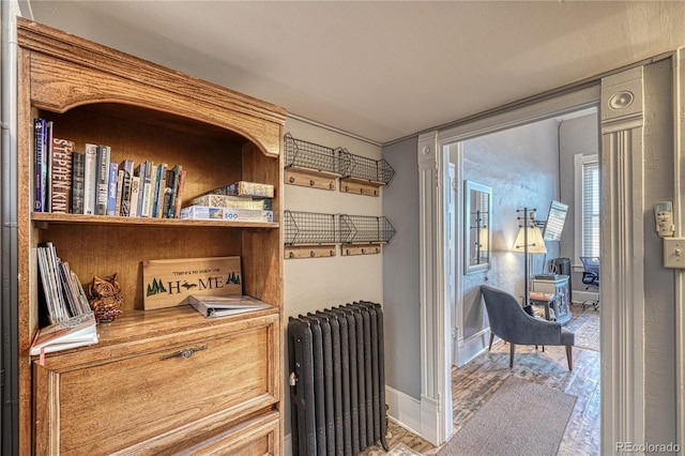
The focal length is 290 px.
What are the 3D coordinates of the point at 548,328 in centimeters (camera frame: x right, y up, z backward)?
(205, -100, -291)

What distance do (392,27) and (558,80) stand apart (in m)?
0.97

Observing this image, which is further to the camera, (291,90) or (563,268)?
(563,268)

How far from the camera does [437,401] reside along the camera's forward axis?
204 centimetres

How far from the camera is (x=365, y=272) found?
2.29m

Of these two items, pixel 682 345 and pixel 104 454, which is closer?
pixel 104 454

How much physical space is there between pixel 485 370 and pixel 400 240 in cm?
197

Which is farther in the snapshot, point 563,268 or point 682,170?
point 563,268

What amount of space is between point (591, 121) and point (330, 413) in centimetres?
704

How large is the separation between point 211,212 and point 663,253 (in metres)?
1.91

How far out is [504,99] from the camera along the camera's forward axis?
1.64m

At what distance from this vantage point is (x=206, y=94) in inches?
45.1

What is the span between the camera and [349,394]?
5.92 ft

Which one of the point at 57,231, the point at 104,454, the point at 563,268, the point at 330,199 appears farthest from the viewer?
the point at 563,268

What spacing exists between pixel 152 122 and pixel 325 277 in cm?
132

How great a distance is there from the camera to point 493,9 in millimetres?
975

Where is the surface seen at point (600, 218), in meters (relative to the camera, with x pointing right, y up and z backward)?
(1.25, 0.04, -1.42)

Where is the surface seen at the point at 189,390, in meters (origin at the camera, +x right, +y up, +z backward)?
(-0.58, -0.62, -1.11)

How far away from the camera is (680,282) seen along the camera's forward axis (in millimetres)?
1210

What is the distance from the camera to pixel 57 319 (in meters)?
0.94

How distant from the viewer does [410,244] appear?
7.34 ft

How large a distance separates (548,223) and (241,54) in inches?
224

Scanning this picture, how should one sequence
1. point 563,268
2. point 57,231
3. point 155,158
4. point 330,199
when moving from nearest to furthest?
1. point 57,231
2. point 155,158
3. point 330,199
4. point 563,268
